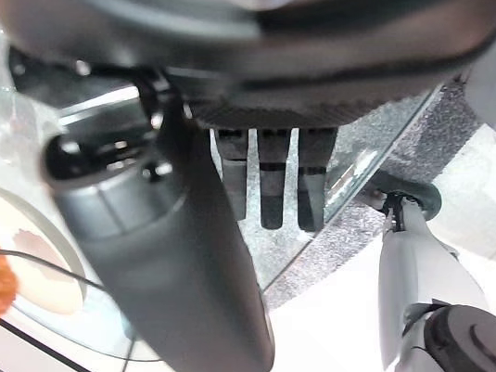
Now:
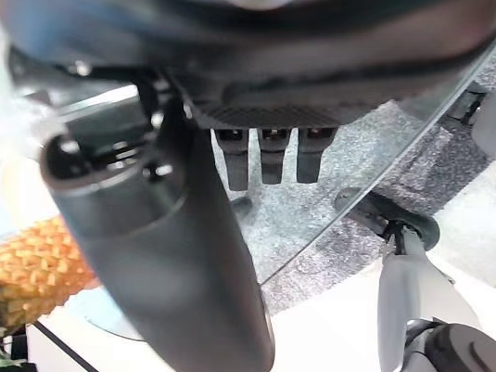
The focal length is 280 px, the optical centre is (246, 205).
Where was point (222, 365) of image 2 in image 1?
on the gripper
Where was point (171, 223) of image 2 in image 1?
on the gripper
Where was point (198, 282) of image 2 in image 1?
on the gripper
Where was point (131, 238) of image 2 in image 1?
on the gripper
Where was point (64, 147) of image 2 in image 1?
on the gripper
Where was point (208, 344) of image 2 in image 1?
on the gripper
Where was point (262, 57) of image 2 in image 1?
on the gripper
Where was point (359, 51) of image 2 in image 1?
on the gripper
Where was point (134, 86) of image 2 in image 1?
on the gripper
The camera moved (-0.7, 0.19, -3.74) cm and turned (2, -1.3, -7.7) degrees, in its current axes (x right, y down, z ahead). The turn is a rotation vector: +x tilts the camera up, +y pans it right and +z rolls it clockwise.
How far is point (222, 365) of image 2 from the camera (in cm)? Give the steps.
Same point in image 1: it moves with the camera, so can't triangulate
Depth by eye ≈ 8.0 cm
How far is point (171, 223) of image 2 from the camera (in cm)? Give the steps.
Same point in image 1: it moves with the camera, so can't triangulate
Depth by eye ≈ 5.6 cm
